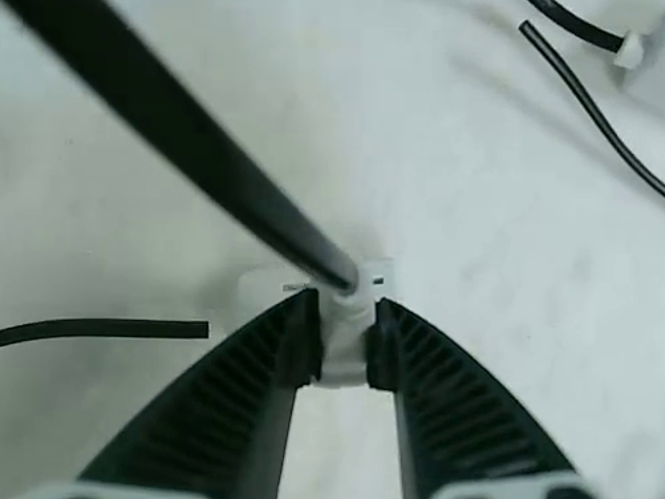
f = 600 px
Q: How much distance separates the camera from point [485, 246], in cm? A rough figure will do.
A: Roughly 20 centimeters
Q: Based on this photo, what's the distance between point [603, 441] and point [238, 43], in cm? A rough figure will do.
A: Roughly 18 centimeters
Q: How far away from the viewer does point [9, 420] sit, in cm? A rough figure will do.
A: Roughly 20 centimeters
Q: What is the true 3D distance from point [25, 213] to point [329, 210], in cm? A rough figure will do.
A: Roughly 10 centimeters
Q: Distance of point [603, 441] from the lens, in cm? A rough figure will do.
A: Roughly 19 centimeters
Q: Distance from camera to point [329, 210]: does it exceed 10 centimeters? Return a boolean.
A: True
